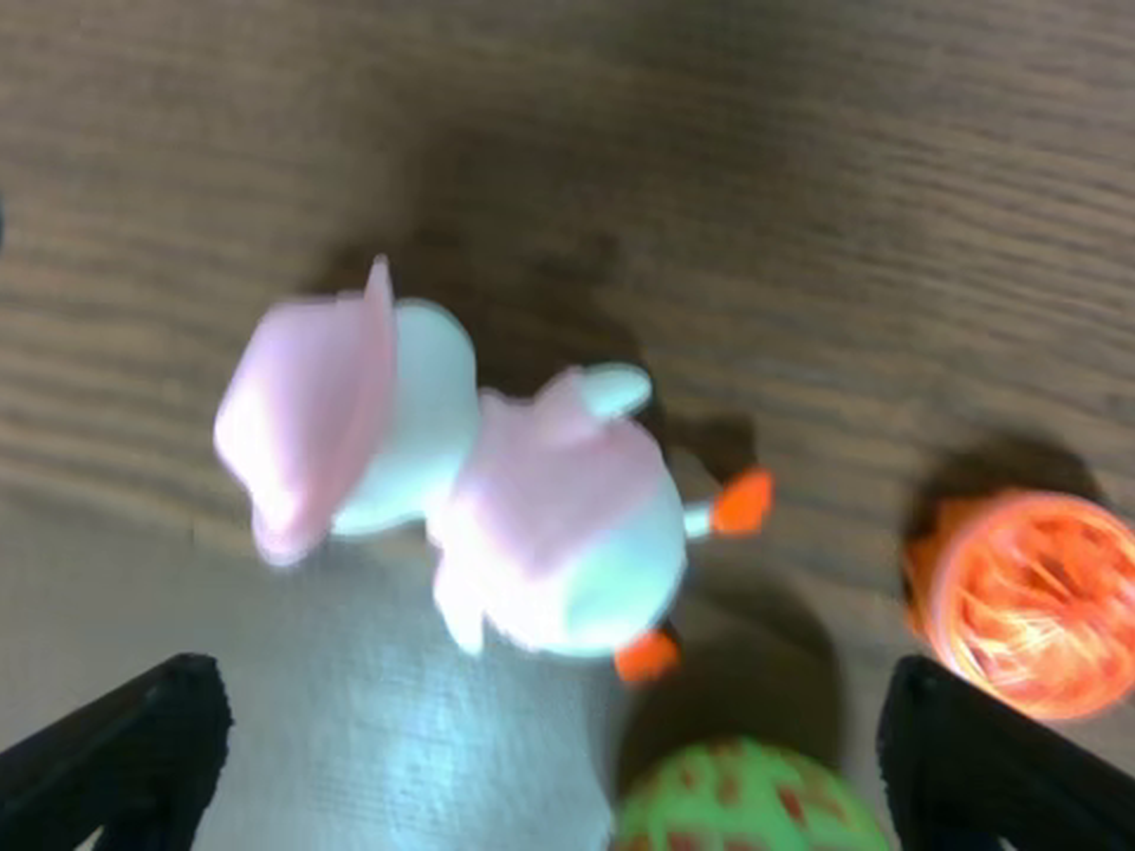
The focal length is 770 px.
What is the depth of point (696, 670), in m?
0.20
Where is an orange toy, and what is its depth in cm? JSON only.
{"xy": [1036, 592], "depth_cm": 17.3}
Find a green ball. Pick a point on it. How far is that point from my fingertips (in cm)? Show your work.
Where the fingertips would meet: at (533, 698), depth ≈ 9.5 cm
Green ball: at (736, 795), depth ≈ 15.9 cm
Forward = object depth - fingertip depth = 15.9 - 9.5 = 6.4 cm
Right of the fingertips ≈ 4.2 cm
Down from the fingertips ≈ 4.3 cm
Distance = sqrt(forward^2 + right^2 + down^2) = sqrt(6.4^2 + 4.2^2 + 4.3^2) = 8.8 cm
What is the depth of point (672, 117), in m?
0.20
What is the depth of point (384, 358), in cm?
14.5
